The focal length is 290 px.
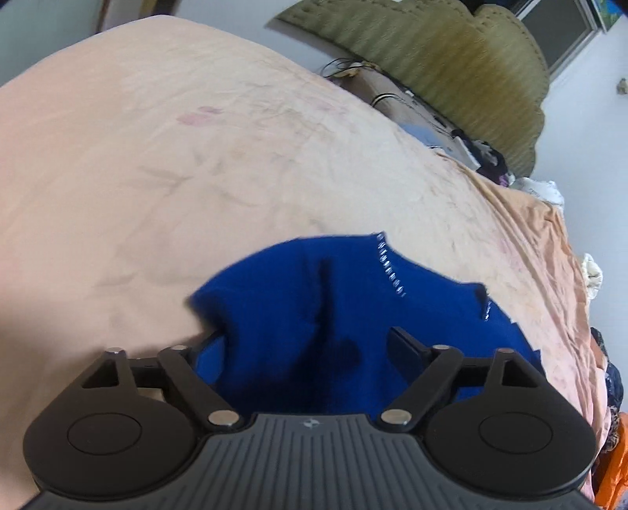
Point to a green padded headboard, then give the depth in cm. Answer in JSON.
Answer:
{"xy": [451, 59], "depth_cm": 103.6}

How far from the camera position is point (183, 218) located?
16.8 cm

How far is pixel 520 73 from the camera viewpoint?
105.1 cm

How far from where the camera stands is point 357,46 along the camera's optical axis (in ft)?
3.27

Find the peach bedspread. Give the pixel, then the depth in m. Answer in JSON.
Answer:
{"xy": [157, 157], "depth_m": 0.181}

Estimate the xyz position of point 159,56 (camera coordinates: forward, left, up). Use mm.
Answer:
(256, 181, 245)

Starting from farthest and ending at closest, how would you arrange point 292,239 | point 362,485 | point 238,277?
point 292,239 > point 238,277 > point 362,485

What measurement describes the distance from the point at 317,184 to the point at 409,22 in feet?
3.97

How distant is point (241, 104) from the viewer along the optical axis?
278mm

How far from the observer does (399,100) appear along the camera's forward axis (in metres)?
0.90

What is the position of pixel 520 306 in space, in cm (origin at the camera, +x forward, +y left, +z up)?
(40.8, -36.6, -8.2)

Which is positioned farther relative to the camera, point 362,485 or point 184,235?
point 184,235

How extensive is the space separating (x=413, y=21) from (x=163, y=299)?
1.38 m

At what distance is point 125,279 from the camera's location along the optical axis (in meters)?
0.13

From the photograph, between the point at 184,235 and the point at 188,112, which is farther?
the point at 188,112

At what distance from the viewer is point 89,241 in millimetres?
126

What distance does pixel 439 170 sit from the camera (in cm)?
53.0

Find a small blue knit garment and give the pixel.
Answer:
[338,314]

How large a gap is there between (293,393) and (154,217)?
0.413 ft

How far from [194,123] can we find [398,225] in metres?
0.23
